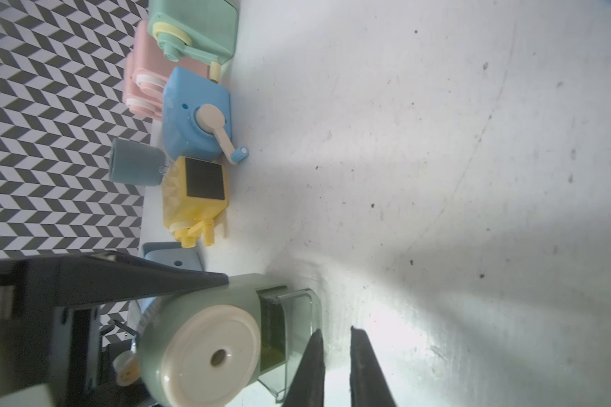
1. Hey, how wide's the yellow sharpener located at <195, 179> (centimetres)? A rough figure will do. Answer in a sentence.
The yellow sharpener located at <195, 179> is approximately 7cm in width.
2. how far away is the blue cranked sharpener located at <197, 110> from the camera in this shot
I need it in centimetres. A rough figure will do. Answer in a sentence.
The range from the camera to the blue cranked sharpener located at <197, 110> is 24cm.
3. Tell me the distance between the blue cranked sharpener located at <197, 110> and the yellow sharpener located at <195, 179>. I need it in centimetres. A rough figure will do. Answer in a sentence.
distance from the blue cranked sharpener located at <197, 110> to the yellow sharpener located at <195, 179> is roughly 7cm
